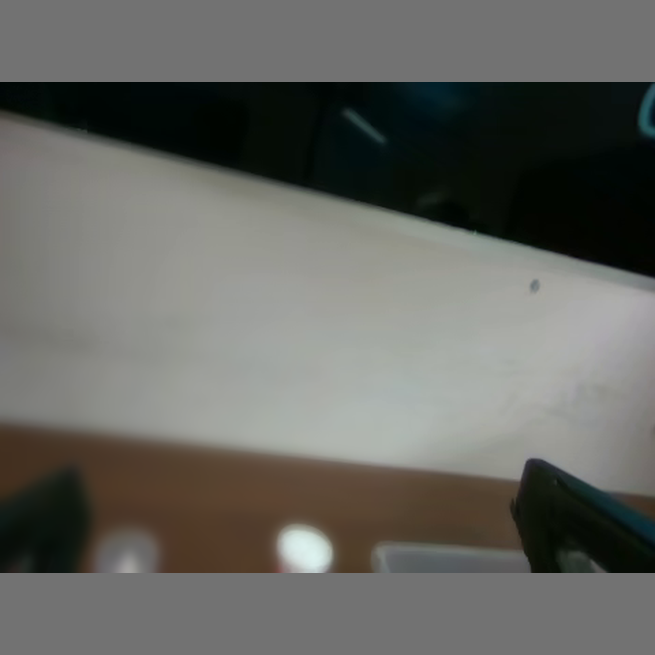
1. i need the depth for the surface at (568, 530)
Around 7.9 cm.
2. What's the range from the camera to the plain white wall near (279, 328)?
It's about 63.4 cm away.
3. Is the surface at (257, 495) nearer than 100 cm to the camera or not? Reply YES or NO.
YES
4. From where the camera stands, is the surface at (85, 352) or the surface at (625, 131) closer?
The surface at (85, 352) is closest.
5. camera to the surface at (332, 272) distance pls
63.7 cm.
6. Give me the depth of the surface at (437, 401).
72.5 cm or so.
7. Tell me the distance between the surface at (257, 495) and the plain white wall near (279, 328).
Around 22.7 cm.
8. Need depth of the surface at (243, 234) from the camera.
That's 59.6 cm.
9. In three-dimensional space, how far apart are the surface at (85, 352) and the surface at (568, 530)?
Roughly 61.5 cm.
